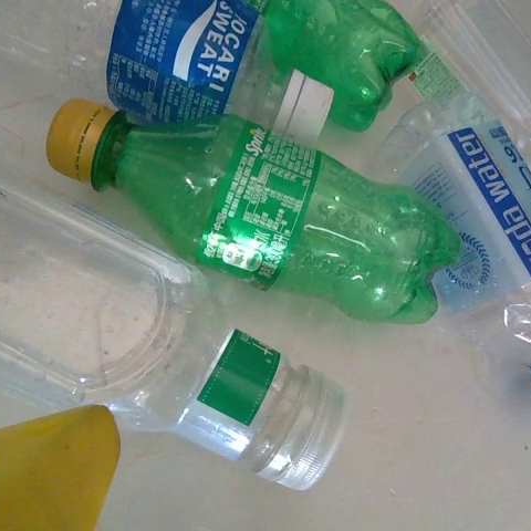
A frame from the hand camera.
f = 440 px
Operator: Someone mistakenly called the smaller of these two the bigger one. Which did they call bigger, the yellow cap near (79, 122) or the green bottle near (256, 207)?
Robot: The yellow cap
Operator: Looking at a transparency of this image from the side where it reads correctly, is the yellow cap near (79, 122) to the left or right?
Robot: Left
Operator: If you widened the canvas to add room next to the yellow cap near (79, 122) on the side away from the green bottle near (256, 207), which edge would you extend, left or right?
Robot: Left
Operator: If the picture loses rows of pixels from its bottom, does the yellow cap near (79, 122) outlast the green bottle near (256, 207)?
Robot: Yes
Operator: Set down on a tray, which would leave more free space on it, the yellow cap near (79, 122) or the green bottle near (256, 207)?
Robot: The yellow cap
